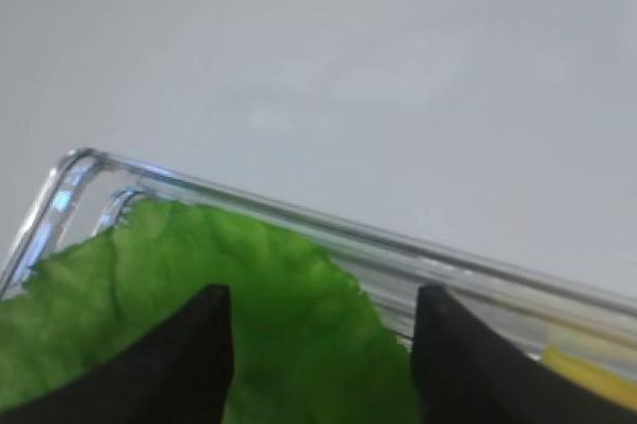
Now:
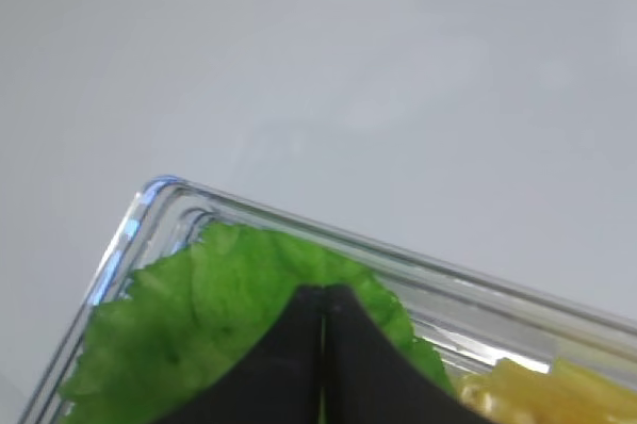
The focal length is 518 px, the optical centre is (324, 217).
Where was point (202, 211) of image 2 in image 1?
[131, 186]
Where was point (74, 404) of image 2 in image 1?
out of view
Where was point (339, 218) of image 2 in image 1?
[299, 196]
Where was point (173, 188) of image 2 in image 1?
[90, 162]
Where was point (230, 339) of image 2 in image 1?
hidden
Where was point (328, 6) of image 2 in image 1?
out of view
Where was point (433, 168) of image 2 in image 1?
[402, 136]
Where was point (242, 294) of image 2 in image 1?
[174, 283]
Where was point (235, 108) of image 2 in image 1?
[186, 79]
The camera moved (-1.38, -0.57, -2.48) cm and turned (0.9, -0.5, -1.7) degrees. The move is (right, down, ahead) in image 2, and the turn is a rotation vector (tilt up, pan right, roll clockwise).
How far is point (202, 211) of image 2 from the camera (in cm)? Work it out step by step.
Same point in image 1: (131, 186)
Lens distortion: small
Corrected for the turn = (131, 186) rotated by (-0.9, 0.5, 1.7) degrees = (137, 189)
Parallax in x = 137 - 202 = -65 px
Pixels from centre = 137 - 324 = -187 px
Depth = (focal length * move right - pixels from centre * move ahead) / parallax = (518 * (-1.38) - (-187) * (-2.48)) / (-65) = (-714.84 - 463.76) / (-65) = -1178.6 / (-65) = 18.1 cm
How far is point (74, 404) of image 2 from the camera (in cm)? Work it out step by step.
Same point in image 1: out of view, so can't triangulate
Estimated depth: about 14.6 cm
